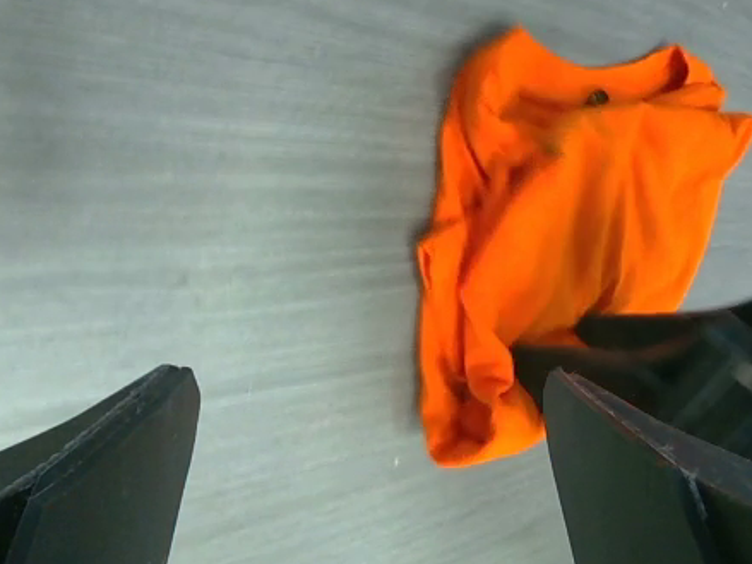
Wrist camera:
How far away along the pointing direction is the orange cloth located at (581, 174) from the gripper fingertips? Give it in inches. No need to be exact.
7 in
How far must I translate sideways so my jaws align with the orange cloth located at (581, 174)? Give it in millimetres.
Right 99 mm
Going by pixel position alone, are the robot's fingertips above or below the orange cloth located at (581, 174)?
Below
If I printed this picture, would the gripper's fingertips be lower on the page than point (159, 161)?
Yes
